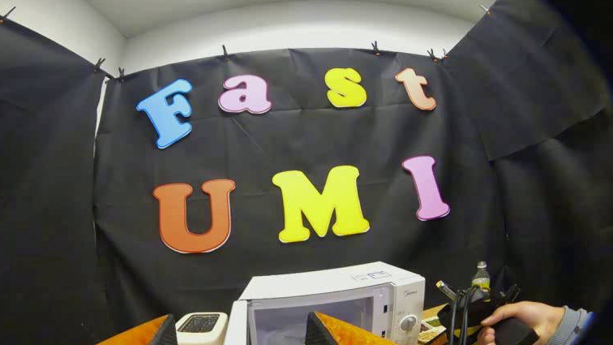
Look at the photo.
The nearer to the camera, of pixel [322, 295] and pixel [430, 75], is pixel [322, 295].
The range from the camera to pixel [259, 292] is 19.4 in.
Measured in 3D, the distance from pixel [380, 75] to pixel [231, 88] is 28.2 in.
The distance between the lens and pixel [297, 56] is 44.8 in.
